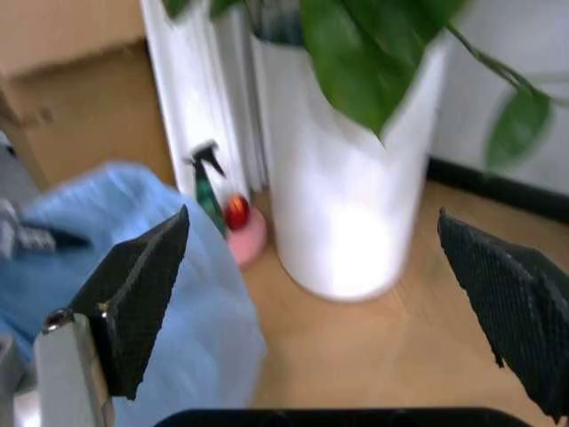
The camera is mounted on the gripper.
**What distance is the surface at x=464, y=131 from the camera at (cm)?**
Depth: 83.3 cm.

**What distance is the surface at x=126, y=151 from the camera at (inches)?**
That's 33.2 in.

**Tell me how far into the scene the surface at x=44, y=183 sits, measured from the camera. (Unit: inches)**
It's 29.2 in away.

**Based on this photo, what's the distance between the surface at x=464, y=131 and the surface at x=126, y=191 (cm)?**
Roughly 89.9 cm.

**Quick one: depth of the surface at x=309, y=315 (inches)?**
25.4 in from the camera.

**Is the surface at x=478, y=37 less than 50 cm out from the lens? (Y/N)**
N

